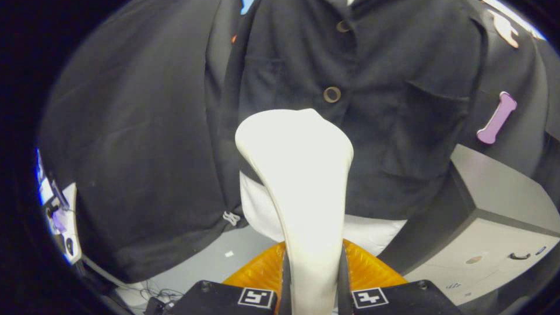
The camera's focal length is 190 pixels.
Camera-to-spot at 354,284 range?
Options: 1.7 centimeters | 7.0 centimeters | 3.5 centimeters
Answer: 7.0 centimeters
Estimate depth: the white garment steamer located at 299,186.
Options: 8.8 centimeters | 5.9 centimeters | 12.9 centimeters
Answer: 12.9 centimeters
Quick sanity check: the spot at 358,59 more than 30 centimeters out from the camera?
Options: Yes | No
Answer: No
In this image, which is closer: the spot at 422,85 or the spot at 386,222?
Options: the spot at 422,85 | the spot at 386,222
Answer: the spot at 422,85
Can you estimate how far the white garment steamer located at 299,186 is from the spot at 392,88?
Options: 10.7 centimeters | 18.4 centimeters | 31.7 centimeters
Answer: 18.4 centimeters
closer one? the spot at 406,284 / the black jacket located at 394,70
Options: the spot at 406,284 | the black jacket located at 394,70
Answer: the spot at 406,284
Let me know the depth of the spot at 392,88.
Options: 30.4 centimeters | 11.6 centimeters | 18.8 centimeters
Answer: 18.8 centimeters
